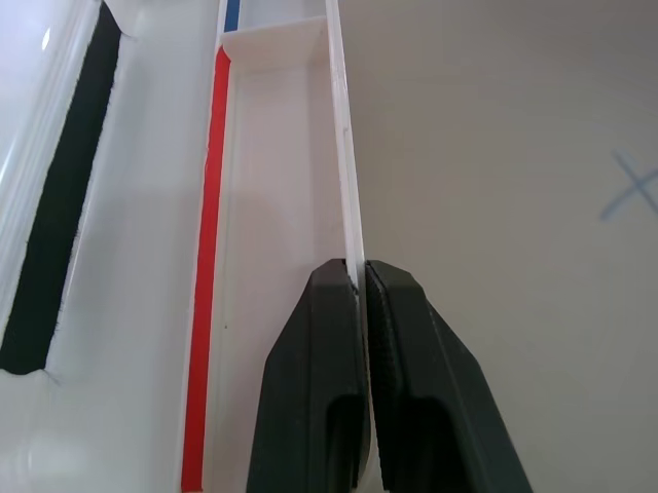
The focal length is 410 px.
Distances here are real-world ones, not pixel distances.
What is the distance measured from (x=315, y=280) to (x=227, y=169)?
6.1 centimetres

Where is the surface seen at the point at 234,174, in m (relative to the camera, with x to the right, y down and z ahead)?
(-0.029, -0.023, 0.126)

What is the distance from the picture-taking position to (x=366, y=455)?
0.073 metres

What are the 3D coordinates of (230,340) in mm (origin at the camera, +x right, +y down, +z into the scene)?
(-24, 23, 102)

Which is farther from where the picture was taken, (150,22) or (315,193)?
(150,22)

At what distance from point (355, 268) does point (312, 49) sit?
0.305 ft

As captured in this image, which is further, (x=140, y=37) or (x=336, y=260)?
(x=140, y=37)

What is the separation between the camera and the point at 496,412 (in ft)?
0.198

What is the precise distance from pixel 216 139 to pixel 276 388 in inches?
3.67

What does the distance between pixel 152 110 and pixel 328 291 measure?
0.103 meters

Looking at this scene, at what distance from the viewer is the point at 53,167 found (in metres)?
0.115

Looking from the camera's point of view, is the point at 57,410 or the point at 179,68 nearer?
the point at 57,410

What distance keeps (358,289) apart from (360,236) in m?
0.015

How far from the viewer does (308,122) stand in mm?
130

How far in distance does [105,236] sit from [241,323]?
5.2 cm

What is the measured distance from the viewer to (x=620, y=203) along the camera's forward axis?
11.3 centimetres

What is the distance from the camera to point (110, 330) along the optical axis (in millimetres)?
106

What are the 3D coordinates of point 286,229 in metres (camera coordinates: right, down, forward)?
(-0.012, -0.005, 0.115)

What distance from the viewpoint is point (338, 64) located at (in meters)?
0.123

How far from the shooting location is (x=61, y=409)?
0.329 ft

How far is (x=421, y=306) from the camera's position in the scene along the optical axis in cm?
7.2
